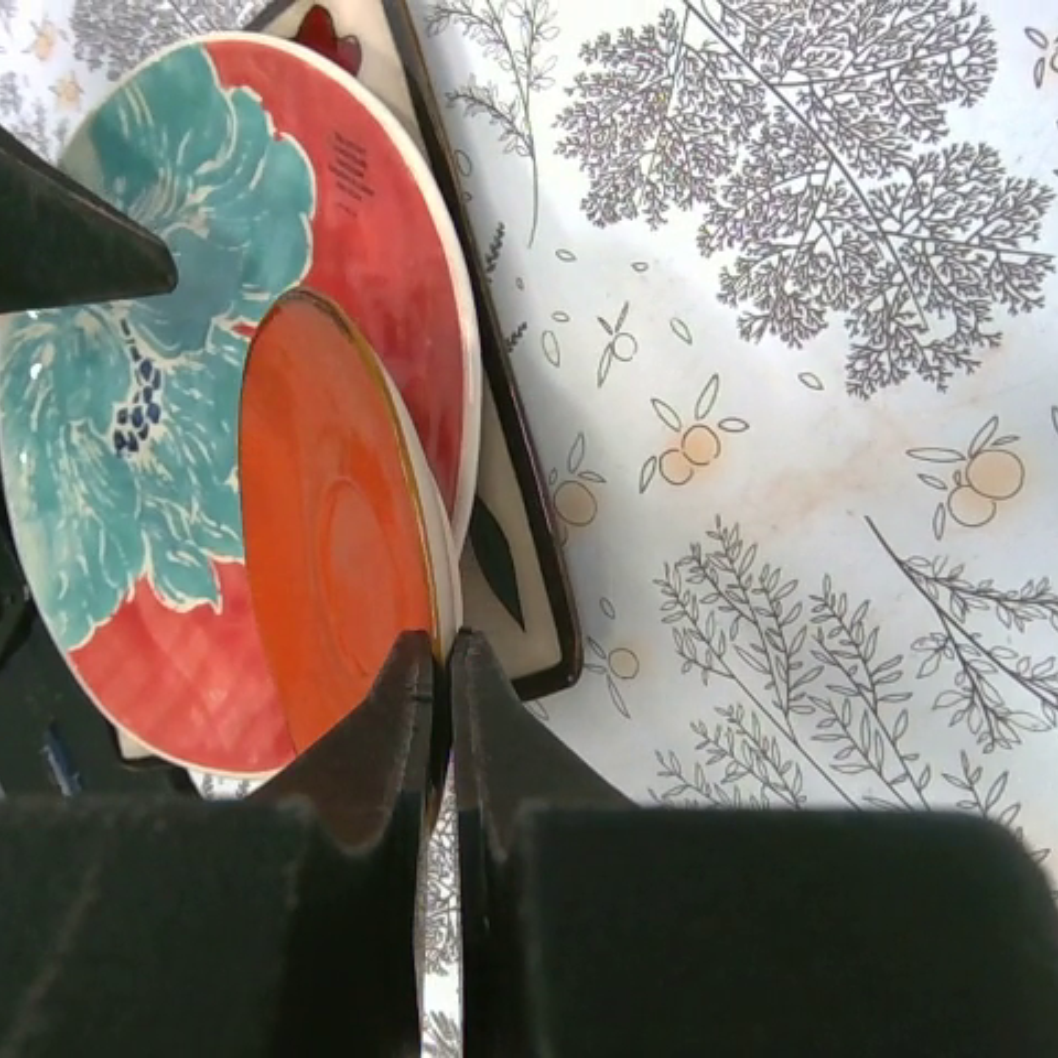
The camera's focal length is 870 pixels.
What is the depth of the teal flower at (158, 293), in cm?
28.6
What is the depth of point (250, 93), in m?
0.240
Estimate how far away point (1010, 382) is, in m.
0.168
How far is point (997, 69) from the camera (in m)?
0.165
